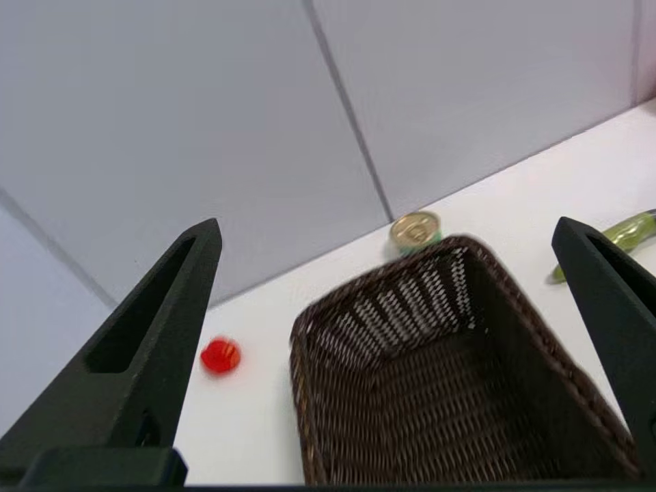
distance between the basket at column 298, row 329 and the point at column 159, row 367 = 33.6 cm
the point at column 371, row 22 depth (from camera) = 49.4 cm
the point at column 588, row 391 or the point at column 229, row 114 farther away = the point at column 229, row 114
